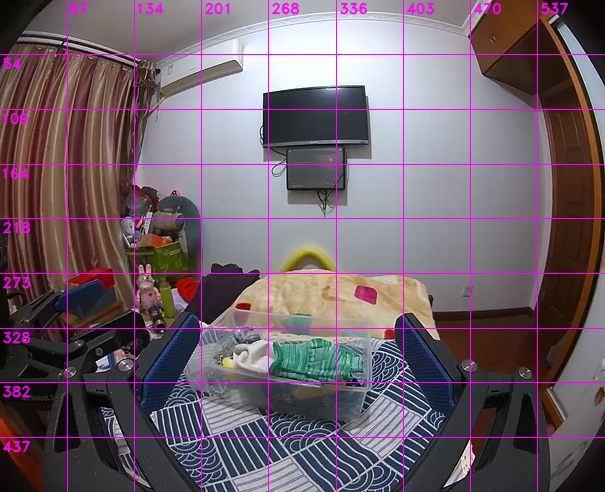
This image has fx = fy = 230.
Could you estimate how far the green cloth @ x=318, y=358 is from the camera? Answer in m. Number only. 0.25
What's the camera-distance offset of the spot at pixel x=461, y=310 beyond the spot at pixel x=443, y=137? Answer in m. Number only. 0.25
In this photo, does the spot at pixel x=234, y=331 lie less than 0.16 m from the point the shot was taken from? No
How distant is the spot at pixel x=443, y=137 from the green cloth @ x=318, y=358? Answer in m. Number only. 1.70
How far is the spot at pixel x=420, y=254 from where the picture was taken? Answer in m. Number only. 1.50
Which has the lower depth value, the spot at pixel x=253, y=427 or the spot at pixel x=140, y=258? spot at pixel x=253, y=427
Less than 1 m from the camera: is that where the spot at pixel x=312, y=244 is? No
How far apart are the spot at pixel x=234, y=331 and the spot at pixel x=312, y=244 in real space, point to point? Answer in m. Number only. 1.35
